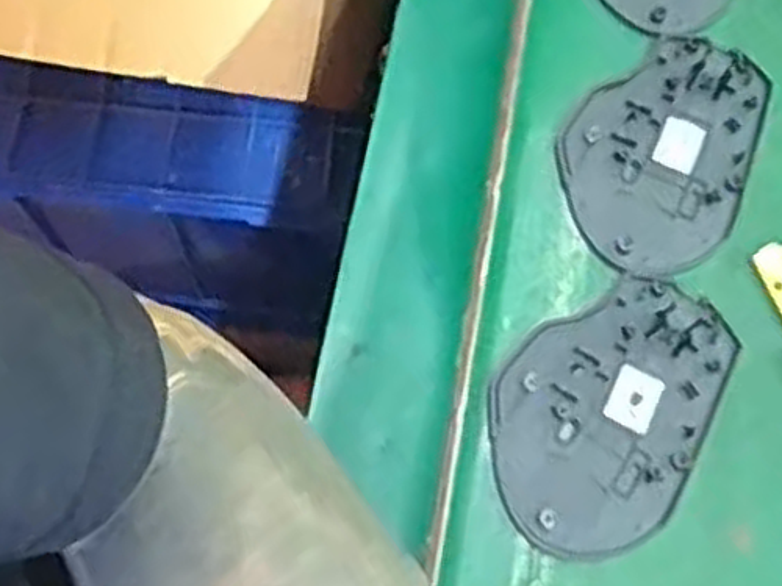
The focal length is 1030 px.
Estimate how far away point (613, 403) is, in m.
0.378
